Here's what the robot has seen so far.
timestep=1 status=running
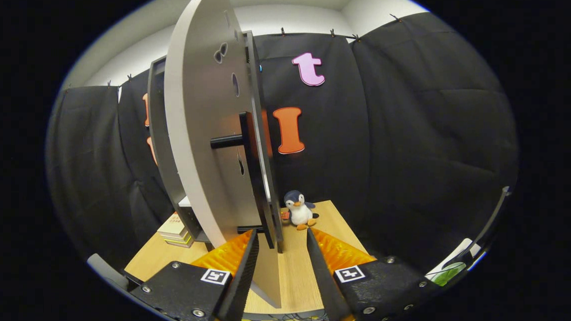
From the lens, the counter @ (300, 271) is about 43.9 cm away.
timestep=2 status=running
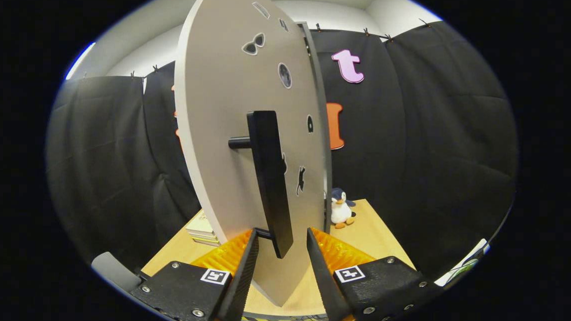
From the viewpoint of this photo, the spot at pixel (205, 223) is 62.8 cm away.
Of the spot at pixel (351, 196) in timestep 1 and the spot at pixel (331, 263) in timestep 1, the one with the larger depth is the spot at pixel (351, 196) in timestep 1.
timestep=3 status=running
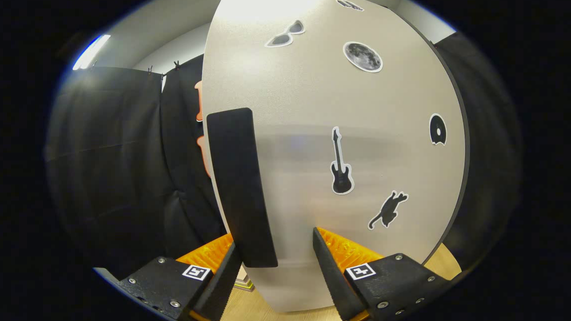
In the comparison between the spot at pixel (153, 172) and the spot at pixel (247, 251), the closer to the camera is the spot at pixel (247, 251).
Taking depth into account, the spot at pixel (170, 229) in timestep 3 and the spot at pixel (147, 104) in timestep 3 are 87.9 cm apart.
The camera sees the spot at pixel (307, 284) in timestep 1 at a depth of 37.2 cm.
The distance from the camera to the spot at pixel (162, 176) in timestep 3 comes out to 72.4 cm.
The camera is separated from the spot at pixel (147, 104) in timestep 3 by 69.5 cm.
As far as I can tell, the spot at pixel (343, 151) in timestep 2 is 88.8 cm from the camera.
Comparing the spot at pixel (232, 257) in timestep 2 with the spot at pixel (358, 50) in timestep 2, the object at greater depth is the spot at pixel (358, 50) in timestep 2.
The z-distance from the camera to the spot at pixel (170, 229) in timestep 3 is 66.9 cm.
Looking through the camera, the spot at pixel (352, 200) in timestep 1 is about 102.8 cm away.
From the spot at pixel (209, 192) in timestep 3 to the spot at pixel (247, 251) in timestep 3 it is 72.7 cm.
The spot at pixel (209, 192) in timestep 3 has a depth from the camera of 73.9 cm.
